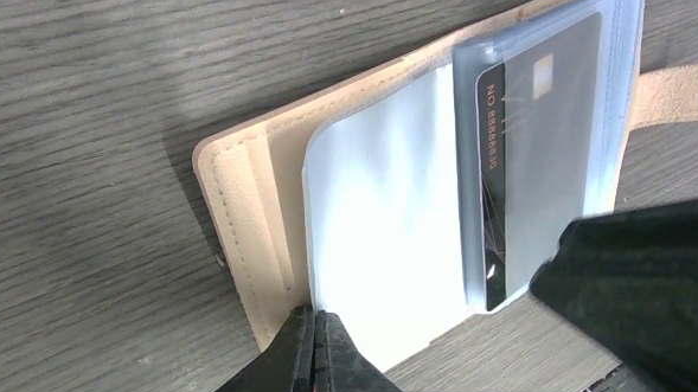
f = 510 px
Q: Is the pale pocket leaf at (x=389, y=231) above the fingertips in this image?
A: yes
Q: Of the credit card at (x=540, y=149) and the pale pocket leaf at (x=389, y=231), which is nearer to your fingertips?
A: pale pocket leaf
